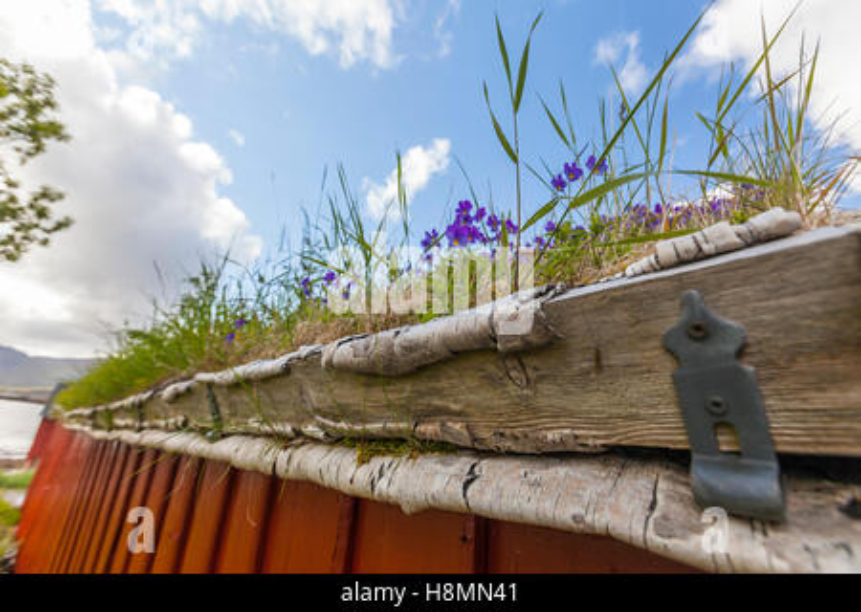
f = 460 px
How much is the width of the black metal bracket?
5.8 cm
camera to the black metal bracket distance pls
33.3 cm
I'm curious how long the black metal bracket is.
17.0 cm
